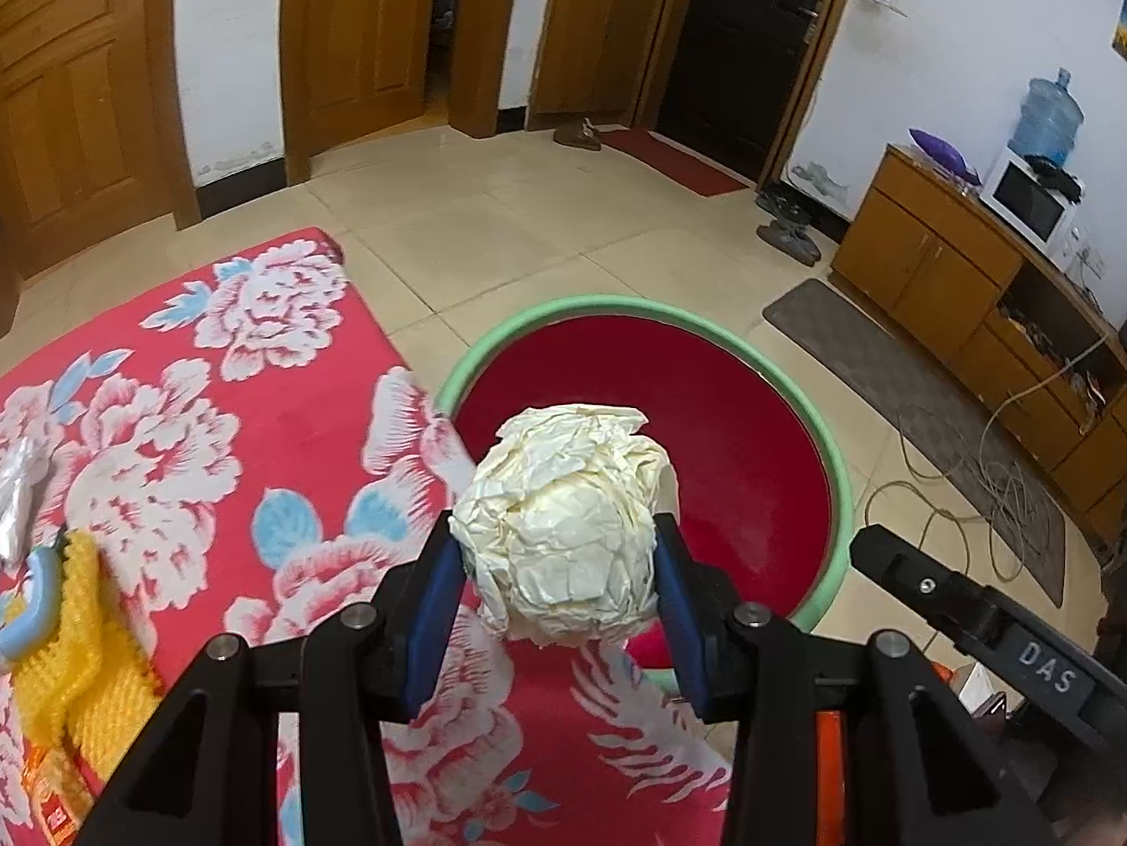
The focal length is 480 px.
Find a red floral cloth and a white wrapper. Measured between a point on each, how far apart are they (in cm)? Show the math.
Red floral cloth: pixel (249, 452), depth ~ 19.4 cm
White wrapper: pixel (554, 530), depth ~ 9.2 cm
Gap in the image plane ~ 14.9 cm
Depth gap = 19.4 - 9.2 = 10.2 cm
Total distance = sqrt(gap in the image plane**2 + depth gap**2) = sqrt(14.9**2 + 10.2**2) = 18.1 cm
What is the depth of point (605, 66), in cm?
205.5
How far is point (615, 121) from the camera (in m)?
2.407
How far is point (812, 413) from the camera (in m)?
0.281
